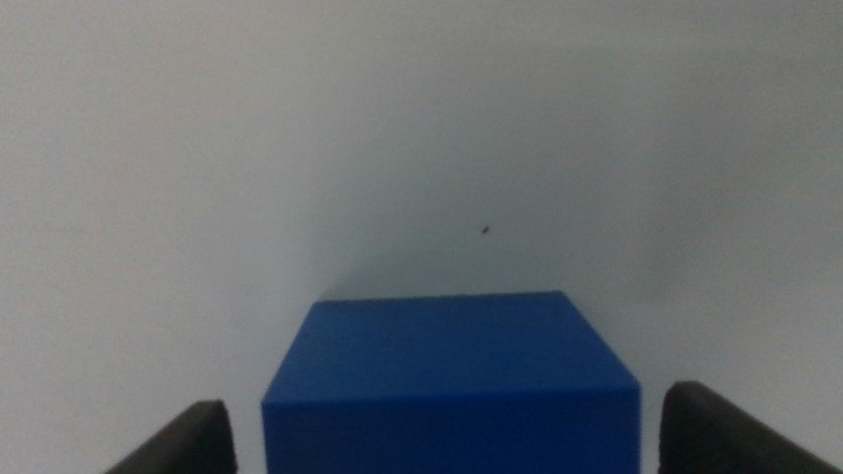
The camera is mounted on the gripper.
Straight-line range from the fingertips to the blue cube: 1 inch.
